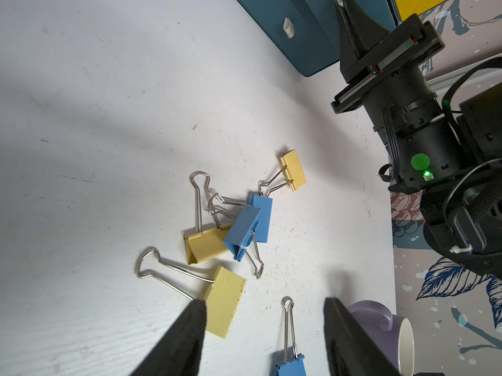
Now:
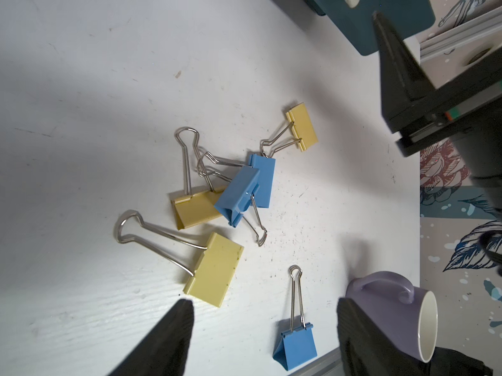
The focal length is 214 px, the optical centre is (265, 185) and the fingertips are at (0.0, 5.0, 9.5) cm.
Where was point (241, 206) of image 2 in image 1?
[245, 242]
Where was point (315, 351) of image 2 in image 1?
out of view
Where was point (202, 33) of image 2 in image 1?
[214, 93]
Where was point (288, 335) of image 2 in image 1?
[282, 366]
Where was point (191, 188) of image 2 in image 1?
[201, 225]
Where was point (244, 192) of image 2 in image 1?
[248, 229]
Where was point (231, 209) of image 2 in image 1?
[238, 245]
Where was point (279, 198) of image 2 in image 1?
[274, 232]
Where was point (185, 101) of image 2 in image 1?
[199, 149]
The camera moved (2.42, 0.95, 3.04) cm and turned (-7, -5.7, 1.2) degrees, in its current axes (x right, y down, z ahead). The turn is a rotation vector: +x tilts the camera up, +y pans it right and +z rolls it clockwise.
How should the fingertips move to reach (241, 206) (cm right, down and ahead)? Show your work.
Same point in image 1: (245, 242)
Lens distortion: small
With the camera's turn undone = (245, 242) rotated by (7, 5.7, -1.2) degrees = (267, 215)
Parallax in x = 267 - 241 = 26 px
Pixels from centre = 267 - 265 = 2 px
Depth = (focal length * move right - pixels from centre * move ahead) / parallax = (214 * 2.42 - 2 * 3.04) / 26 = (517.88 - 6.08) / 26 = 511.8 / 26 = 19.7 cm
Right of the camera = (x - centre x) * depth / focal length = (241 - 265) * 19.7 / 214 = -2.2 cm
Down from the camera = (y - centre y) * depth / focal length = (206 - 185) * 19.7 / 214 = 1.9 cm
From the fingertips = (right, down, depth) - fingertips = (-2.2, 1.9, 19.7) - (0.0, 5.0, 9.5) = (-2.2, -3.1, 10.2) cm
Is that point where the fingertips would close? no
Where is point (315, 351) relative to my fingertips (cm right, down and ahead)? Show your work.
Same point in image 1: out of view, so can't triangulate
Estimated depth: about 25.9 cm
Right of the camera: about 6.0 cm
Down from the camera: about 18.9 cm
From the fingertips = (right, down, depth) - fingertips = (6.0, 18.9, 25.9) - (0.0, 5.0, 9.5) = (6.0, 13.9, 16.4) cm
Is that point where the fingertips would close? no
